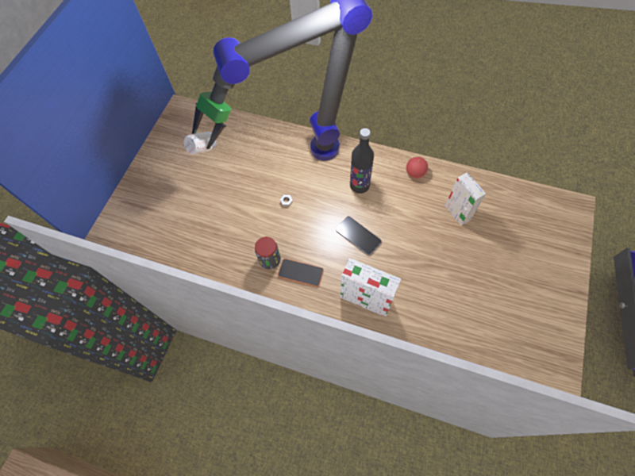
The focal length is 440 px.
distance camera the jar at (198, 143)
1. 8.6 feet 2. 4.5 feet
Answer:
2
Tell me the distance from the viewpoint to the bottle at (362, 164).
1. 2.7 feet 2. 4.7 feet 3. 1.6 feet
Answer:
2
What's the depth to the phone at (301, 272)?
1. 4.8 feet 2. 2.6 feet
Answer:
1
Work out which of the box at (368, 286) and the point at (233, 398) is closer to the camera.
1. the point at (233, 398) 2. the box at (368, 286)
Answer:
2
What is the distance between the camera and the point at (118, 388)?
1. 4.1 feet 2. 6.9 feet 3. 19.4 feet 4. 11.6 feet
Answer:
2
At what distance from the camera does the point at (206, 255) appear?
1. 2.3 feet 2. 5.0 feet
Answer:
2
